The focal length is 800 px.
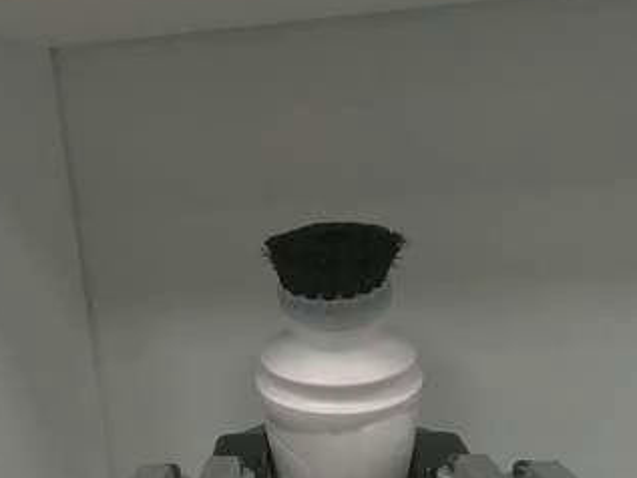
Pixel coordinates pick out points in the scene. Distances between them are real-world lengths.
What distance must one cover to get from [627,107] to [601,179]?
21 millimetres

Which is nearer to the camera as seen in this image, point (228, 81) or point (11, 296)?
point (11, 296)

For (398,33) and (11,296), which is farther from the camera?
(398,33)

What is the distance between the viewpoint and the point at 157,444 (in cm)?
25.3

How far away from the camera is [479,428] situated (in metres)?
0.246

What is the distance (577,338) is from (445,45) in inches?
3.77

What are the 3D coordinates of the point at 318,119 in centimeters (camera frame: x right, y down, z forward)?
(0.0, -3.5, 23.6)

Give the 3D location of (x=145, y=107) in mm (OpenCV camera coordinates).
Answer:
(-52, -40, 239)

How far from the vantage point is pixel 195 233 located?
0.243 meters

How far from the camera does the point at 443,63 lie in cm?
23.0

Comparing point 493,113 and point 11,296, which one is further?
point 493,113

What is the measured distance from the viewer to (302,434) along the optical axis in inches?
7.45

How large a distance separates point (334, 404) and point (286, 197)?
2.99 inches

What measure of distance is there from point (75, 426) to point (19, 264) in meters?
0.054

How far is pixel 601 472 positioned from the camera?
9.62 inches

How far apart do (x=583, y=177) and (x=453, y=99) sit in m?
0.044

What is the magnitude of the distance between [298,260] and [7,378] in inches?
3.06

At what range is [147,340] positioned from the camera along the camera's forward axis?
24.9 cm

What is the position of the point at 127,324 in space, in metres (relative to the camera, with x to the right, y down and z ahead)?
(-0.061, 0.027, 0.249)

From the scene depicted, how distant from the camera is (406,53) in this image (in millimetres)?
231

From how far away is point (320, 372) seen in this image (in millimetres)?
186
